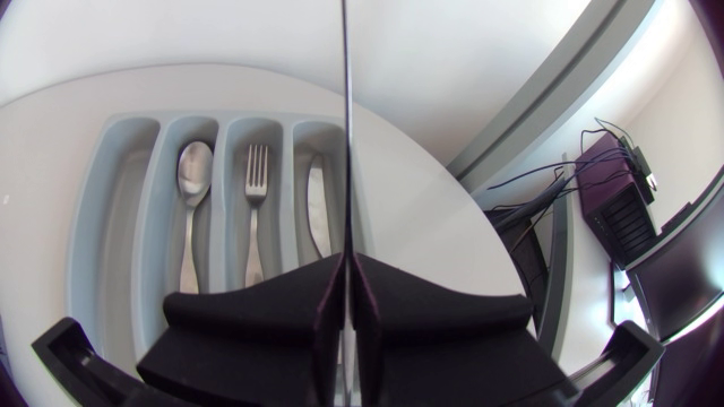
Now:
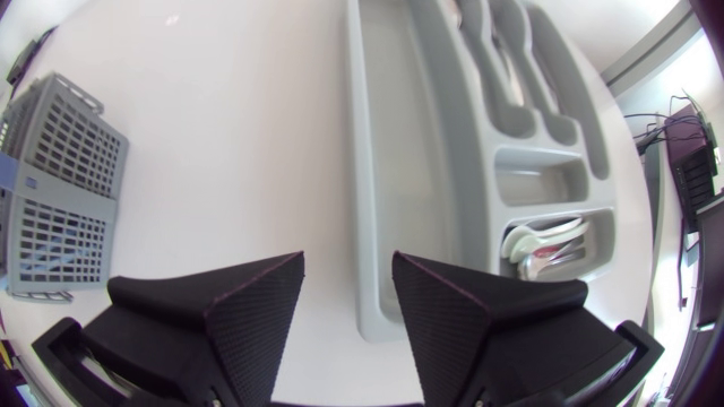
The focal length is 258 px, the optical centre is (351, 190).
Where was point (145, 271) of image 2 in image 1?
out of view
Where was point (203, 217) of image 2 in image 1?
out of view
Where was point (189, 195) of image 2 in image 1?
out of view
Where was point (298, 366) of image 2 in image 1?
out of view
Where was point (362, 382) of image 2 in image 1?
out of view
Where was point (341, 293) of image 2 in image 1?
out of view
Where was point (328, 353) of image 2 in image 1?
out of view
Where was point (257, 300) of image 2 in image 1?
on the gripper
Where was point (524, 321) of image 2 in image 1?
on the gripper
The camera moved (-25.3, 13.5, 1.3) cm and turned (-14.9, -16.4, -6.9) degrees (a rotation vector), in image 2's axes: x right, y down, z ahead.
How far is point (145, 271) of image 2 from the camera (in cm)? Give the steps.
Match in image 1: out of view, so can't triangulate
Depth by eye ~ 14.9 cm
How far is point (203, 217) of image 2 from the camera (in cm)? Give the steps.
Match in image 1: out of view, so can't triangulate
Depth by eye ~ 16.6 cm
